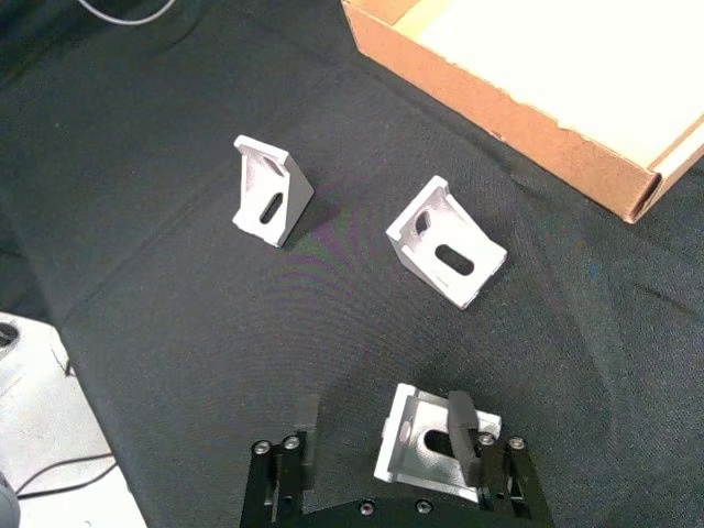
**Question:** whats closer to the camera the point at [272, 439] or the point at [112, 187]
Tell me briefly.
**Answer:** It's the point at [272, 439].

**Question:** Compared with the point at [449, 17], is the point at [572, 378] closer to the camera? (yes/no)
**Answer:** yes

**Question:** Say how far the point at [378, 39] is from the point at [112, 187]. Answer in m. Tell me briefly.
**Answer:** roughly 0.208 metres

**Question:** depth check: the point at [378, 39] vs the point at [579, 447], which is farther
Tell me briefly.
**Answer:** The point at [378, 39], by depth.

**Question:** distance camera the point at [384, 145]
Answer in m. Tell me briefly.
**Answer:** Depth: 0.255 metres.

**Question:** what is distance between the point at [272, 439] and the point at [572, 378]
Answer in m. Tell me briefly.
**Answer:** About 0.142 metres.

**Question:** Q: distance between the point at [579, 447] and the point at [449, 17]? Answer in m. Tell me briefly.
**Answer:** It's about 0.257 metres.

